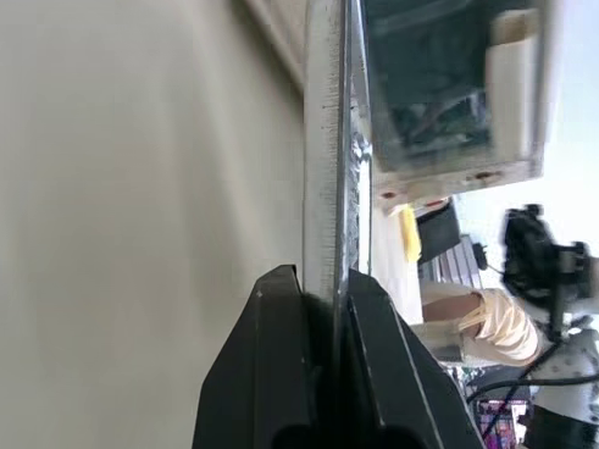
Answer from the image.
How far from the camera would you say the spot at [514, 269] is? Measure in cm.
44.0

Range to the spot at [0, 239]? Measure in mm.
104

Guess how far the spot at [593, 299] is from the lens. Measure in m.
0.401

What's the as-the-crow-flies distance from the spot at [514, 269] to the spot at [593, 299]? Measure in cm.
6.5

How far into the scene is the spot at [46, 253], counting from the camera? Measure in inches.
4.5

